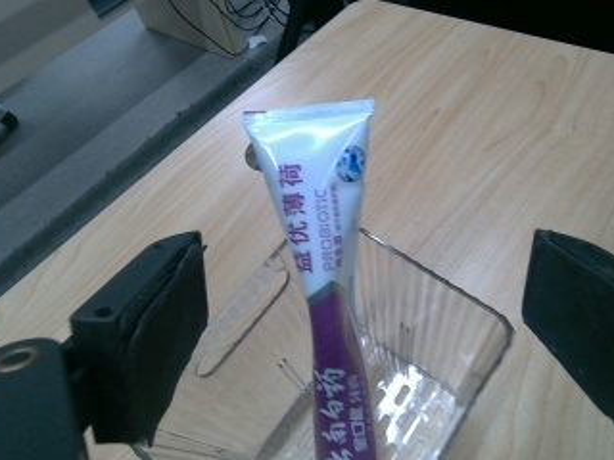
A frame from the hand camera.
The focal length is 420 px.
* **shallower of the surface at 219,298 and the surface at 177,50:** the surface at 219,298
* **Euclidean distance the surface at 534,439 to the surface at 177,50:** 70.4 inches
* **3D distance between the surface at 288,363 and the surface at 219,298:** 3.9 inches
